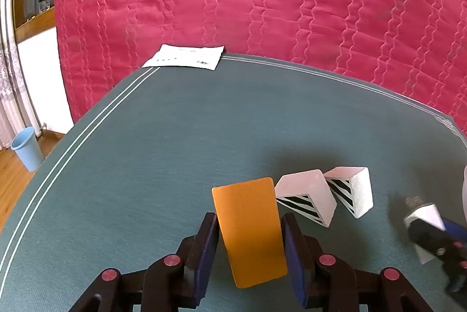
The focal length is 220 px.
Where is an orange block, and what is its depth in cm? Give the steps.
Position in the image: (247, 209)
Edge pixels: (223, 239), (280, 227)
Apparent size = √((280 - 223)² + (239 - 227)²) = 58 px
Real size ≈ 2.8 cm
Depth = focal length · real size / apparent size = 220 · 2.8 / 58 = 10.6 cm
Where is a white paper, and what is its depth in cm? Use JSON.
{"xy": [190, 56], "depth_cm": 38.1}
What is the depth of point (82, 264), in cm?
11.8
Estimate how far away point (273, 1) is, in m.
0.351
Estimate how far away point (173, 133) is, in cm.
23.4
